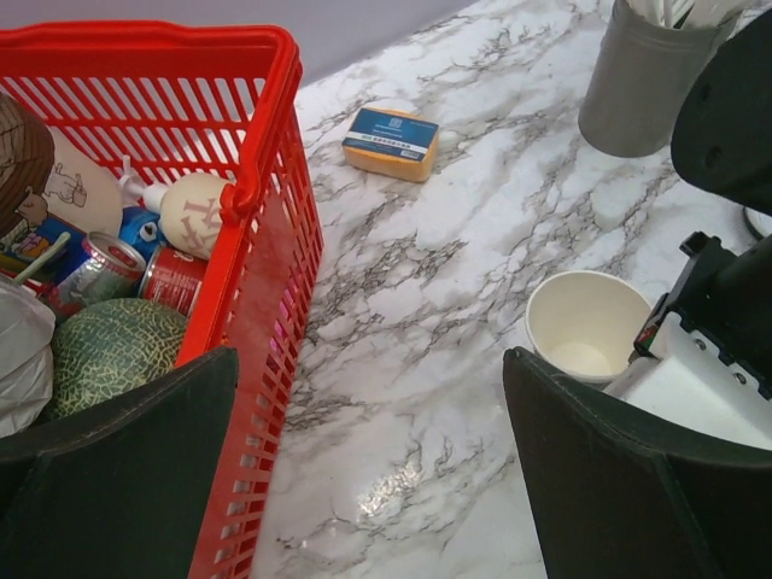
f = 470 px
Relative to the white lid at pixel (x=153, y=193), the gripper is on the right.
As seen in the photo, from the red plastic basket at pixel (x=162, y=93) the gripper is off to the right.
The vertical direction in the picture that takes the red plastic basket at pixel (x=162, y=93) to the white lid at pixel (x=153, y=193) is down.
